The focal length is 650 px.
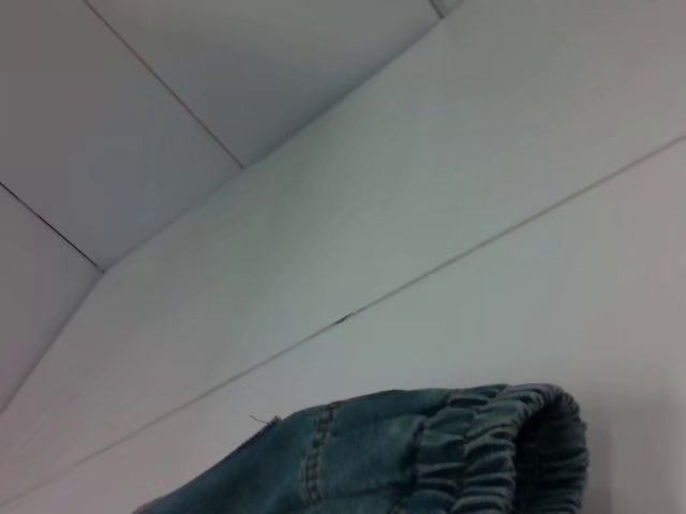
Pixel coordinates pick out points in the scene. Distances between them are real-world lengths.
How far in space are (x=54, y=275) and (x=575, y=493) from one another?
1079 millimetres

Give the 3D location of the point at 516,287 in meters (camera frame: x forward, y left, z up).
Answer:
(0.359, -0.092, -0.016)

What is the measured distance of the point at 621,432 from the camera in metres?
0.249

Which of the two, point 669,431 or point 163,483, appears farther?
point 163,483

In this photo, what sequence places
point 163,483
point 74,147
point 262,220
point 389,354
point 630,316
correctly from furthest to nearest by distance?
1. point 74,147
2. point 262,220
3. point 163,483
4. point 389,354
5. point 630,316

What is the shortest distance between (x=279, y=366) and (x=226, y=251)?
0.358 meters

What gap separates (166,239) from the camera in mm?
1112

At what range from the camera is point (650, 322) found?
0.916 ft

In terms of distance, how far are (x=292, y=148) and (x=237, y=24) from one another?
188mm

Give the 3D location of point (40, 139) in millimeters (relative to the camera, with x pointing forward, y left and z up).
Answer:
(1064, 502, 193)

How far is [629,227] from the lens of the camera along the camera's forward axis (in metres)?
0.333

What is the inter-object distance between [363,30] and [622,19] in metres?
0.456

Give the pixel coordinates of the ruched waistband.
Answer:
(504, 443)

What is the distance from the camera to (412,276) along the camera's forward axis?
0.446 m

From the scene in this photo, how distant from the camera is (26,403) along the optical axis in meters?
0.925

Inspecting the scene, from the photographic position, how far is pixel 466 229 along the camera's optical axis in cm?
44.3

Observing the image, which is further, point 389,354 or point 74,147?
point 74,147

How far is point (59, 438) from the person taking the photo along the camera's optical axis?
709mm
